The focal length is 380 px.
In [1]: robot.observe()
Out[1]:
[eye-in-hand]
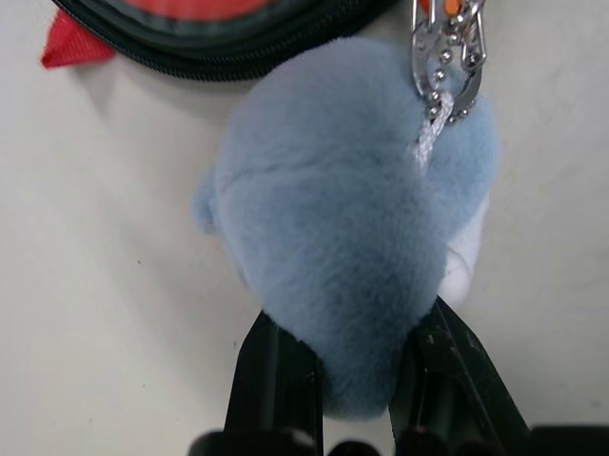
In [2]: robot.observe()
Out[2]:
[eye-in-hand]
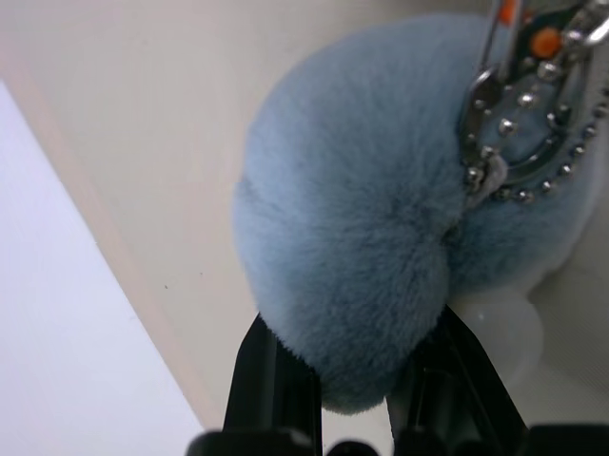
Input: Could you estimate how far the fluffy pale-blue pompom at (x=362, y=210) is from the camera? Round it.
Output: 6 cm
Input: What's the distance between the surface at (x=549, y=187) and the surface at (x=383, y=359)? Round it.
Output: 4 cm
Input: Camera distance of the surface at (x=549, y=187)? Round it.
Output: 6 cm
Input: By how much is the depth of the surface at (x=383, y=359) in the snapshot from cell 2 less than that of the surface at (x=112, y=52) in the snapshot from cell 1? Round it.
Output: 7 cm
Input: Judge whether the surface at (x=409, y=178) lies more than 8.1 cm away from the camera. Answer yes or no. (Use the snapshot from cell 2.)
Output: No
